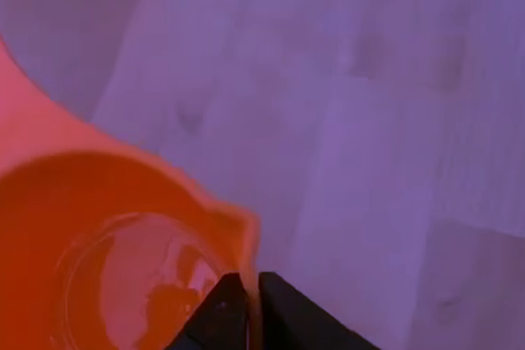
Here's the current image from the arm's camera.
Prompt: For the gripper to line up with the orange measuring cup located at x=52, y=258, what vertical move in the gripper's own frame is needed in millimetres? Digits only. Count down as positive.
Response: -3

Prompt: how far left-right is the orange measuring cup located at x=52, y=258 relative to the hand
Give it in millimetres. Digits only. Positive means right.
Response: -54

